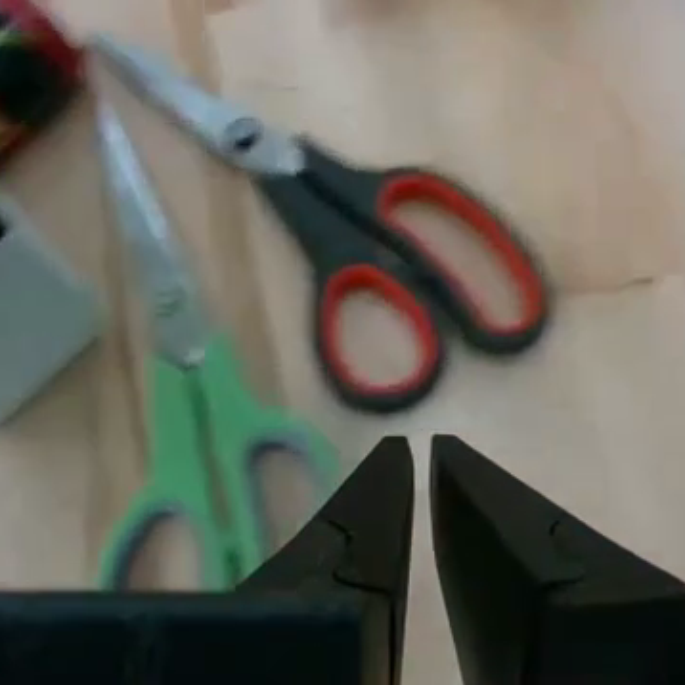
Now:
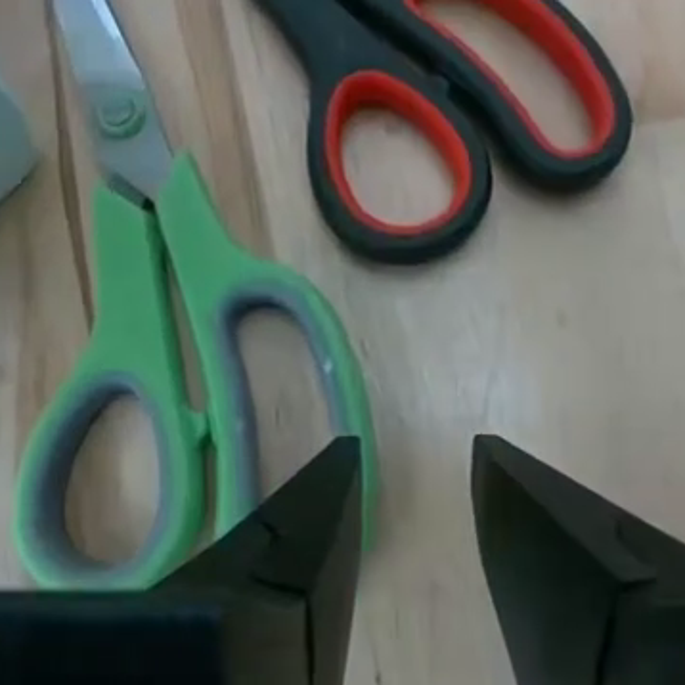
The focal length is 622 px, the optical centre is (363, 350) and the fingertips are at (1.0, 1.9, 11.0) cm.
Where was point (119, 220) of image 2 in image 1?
[166, 379]
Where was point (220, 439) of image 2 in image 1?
[245, 553]
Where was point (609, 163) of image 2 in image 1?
[535, 334]
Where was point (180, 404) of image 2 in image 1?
[215, 526]
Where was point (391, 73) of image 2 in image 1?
[375, 266]
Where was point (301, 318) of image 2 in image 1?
[305, 456]
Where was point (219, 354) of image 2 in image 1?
[242, 487]
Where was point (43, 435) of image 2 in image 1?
[113, 550]
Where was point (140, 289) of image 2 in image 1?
[182, 434]
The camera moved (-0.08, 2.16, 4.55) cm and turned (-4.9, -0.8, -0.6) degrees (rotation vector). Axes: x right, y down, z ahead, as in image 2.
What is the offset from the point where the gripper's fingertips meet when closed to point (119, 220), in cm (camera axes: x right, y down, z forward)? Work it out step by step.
Match in image 1: (166, 379)
Lens distortion: small
Corrected for the turn = (166, 379) rotated by (4.9, 0.8, 0.6) degrees = (176, 324)
Shift in y = 324 - 220 = 104 px
Pixels from centre = 324 - 350 = -26 px
Depth = (focal length * move down - pixels from centre * move ahead) / shift = (622 * 2.16 - (-26) * 4.55) / 104 = (1343.52 - (-118.3)) / 104 = 1461.82 / 104 = 14.1 cm
Right of the camera = (x - centre x) * depth / focal length = (119 - 363) * 14.1 / 622 = -5.5 cm
Down from the camera = (y - centre y) * depth / focal length = (220 - 350) * 14.1 / 622 = -2.9 cm
Offset = (right, down, depth) - fingertips = (-5.5, -2.9, 14.1) - (1.0, 1.9, 11.0) = (-6.5, -4.8, 3.1) cm
Between the fingers? no
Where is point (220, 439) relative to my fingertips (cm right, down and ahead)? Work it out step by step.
Match in image 1: (245, 553)
Lens distortion: small
Corrected for the turn = (245, 553) rotated by (4.9, 0.8, 0.6) degrees = (255, 494)
Shift in y = 494 - 439 = 55 px
Pixels from centre = 494 - 350 = 144 px
Depth = (focal length * move down - pixels from centre * move ahead) / shift = (622 * 2.16 - 144 * 4.55) / 55 = (1343.52 - 655.2) / 55 = 688.32 / 55 = 12.5 cm
Right of the camera = (x - centre x) * depth / focal length = (220 - 363) * 12.5 / 622 = -2.9 cm
Down from the camera = (y - centre y) * depth / focal length = (439 - 350) * 12.5 / 622 = 1.8 cm
Offset = (right, down, depth) - fingertips = (-2.9, 1.8, 12.5) - (1.0, 1.9, 11.0) = (-3.9, -0.1, 1.5) cm
Between the fingers? maybe
